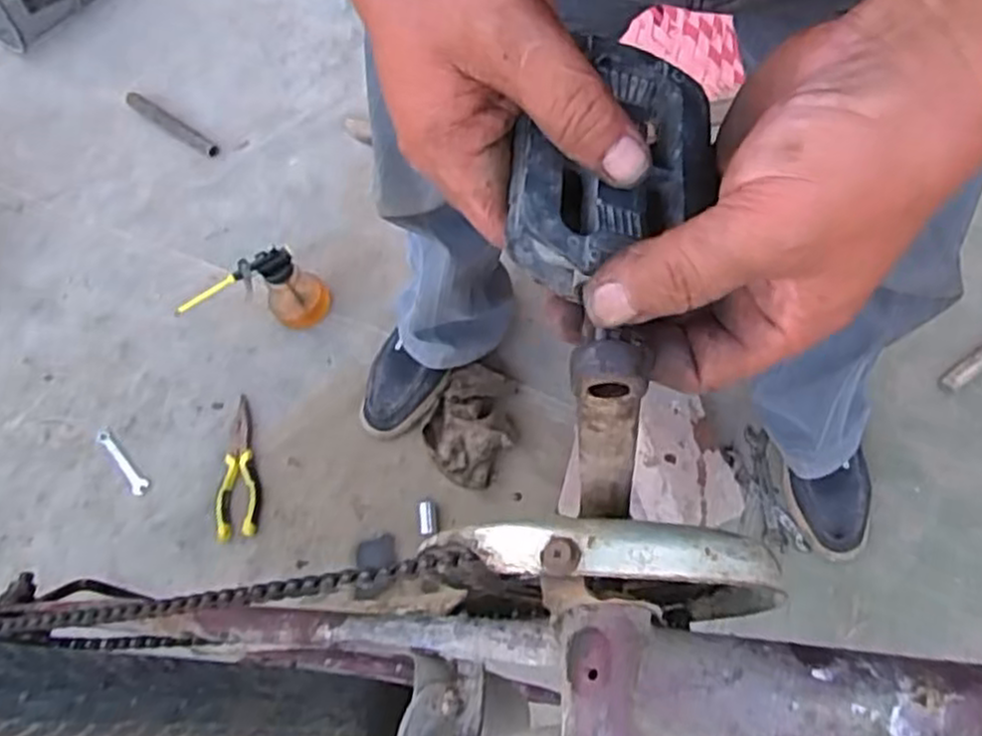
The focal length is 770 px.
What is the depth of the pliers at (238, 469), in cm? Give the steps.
Edges: (241, 395), (229, 541)
Real size across the line of sight ≈ 19.1 cm
Apparent size = √((241 − 229)² + (541 − 395)²) = 146 px
Distance = focal length × real size / apparent size = 770 × 19.1 / 146 = 100.7 cm
